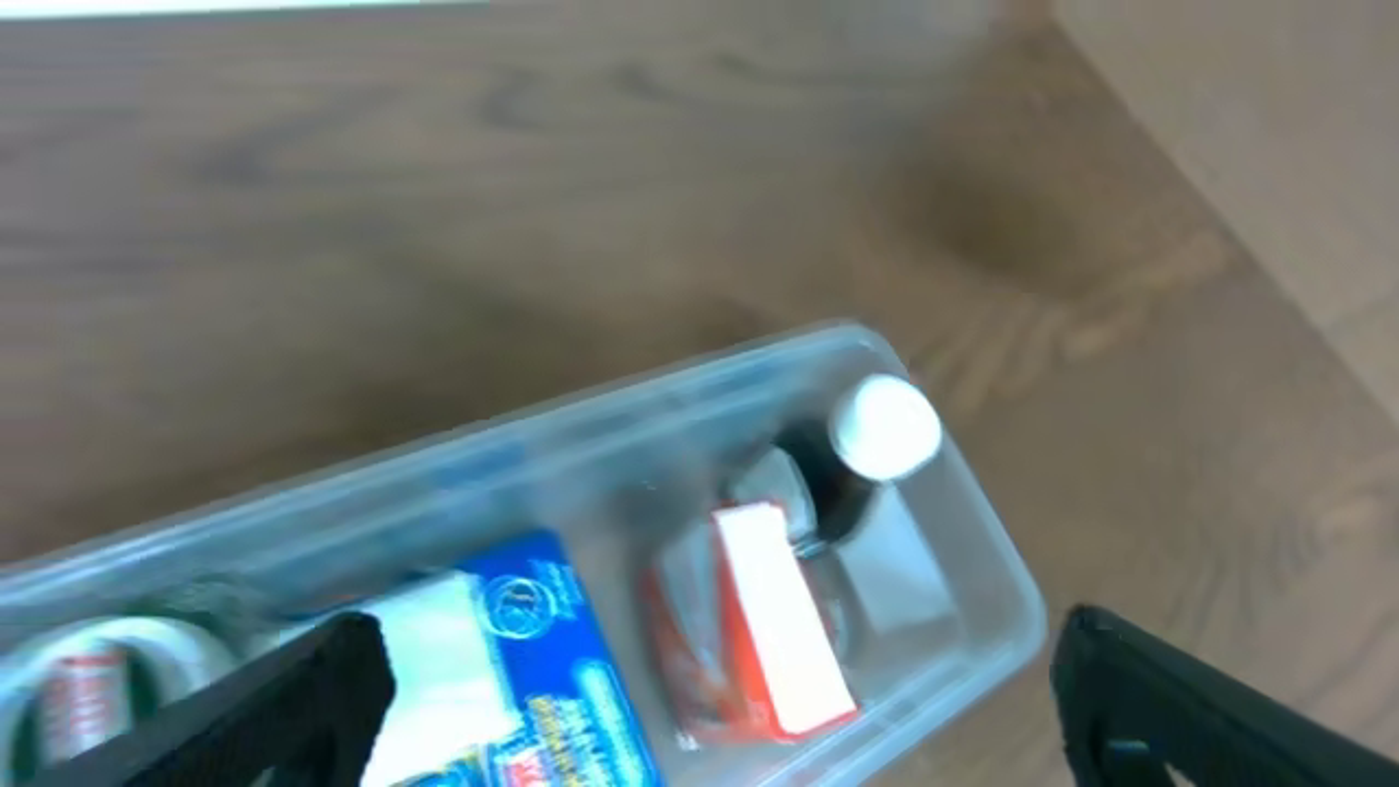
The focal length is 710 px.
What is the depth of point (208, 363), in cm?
28.3
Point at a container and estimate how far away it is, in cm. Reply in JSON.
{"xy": [604, 466], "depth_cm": 28.4}
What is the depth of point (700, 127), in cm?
43.5
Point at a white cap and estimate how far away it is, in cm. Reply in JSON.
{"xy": [886, 425], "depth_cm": 23.4}
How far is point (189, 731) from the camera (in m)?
0.063
